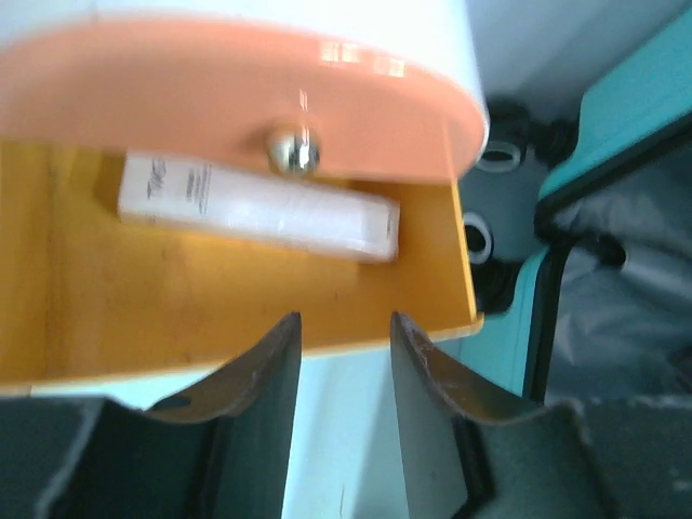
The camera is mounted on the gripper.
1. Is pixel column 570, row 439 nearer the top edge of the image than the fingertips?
no
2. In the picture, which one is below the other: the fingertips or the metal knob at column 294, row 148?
the fingertips
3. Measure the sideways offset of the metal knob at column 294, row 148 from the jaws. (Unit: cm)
1.8 cm left
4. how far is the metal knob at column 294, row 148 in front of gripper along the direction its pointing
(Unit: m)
0.048 m
